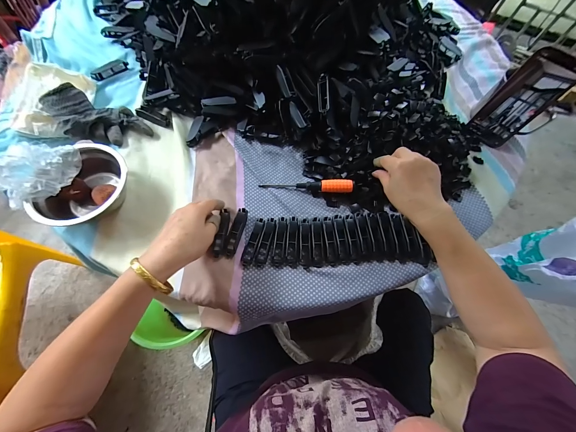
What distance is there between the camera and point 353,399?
27.3 centimetres

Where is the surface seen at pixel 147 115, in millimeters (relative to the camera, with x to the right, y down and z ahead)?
(-268, -192, 463)

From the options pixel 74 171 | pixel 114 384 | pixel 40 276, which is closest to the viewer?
pixel 74 171

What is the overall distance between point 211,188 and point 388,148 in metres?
0.303

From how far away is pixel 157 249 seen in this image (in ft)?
0.899

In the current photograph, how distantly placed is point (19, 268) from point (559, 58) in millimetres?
1399

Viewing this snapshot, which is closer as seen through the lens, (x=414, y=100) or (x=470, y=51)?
(x=414, y=100)

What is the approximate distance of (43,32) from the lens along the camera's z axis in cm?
56.5

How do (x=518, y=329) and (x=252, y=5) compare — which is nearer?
(x=518, y=329)

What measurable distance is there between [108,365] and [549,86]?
73.5cm

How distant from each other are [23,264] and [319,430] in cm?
104.6

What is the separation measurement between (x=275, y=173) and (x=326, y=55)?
0.758ft

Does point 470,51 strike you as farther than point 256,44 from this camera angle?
Yes

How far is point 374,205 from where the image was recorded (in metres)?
0.409

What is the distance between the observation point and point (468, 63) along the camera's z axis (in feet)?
1.974

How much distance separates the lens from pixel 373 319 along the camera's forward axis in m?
0.575

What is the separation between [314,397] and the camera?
28.2 centimetres

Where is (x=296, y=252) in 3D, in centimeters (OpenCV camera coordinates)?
(1.3, 5.5, 35.9)

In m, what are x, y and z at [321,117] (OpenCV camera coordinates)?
(0.058, -0.174, 0.427)

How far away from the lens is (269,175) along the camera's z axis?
42.9cm

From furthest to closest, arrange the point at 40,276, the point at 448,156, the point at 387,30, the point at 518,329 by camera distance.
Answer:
1. the point at 40,276
2. the point at 387,30
3. the point at 448,156
4. the point at 518,329

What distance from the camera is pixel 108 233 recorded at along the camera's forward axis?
37.4cm

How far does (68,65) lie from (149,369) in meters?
1.055
